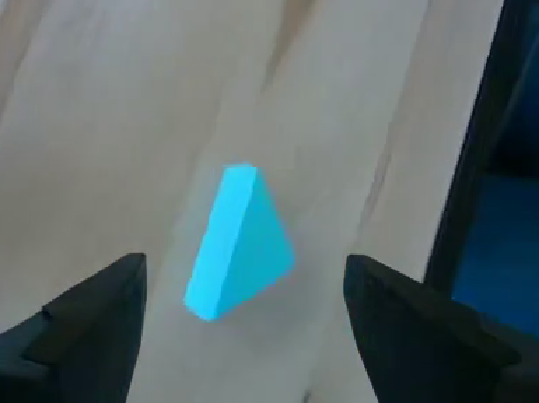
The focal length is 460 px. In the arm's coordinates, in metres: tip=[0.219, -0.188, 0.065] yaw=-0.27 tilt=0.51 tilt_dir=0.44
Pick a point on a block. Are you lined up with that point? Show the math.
Block: pixel (237, 245)
Spot straight below the gripper: (151, 239)
Gap right in the picture ≈ 0.025 m
Gap up in the picture ≈ 0.000 m
Picture right, in the arm's axes = (cos(yaw), sin(yaw)) = (cos(-0.27), sin(-0.27)) = (0.964, -0.267)
Picture up, in the arm's axes = (-sin(yaw), cos(yaw)) = (0.267, 0.964)
Move = gap right · picture right + gap up · picture up = 0.025 · (0.964, -0.267) + 0.000 · (0.267, 0.964) = (0.024, -0.007) m
Goal = tip + move = (0.219, -0.188) + (0.024, -0.007) = (0.243, -0.195) m
Length of the move = √(0.024² + (-0.007)²) = 0.025 m
Lined up (within 0.02 m)? 0.025 ≥ 0.02, so no
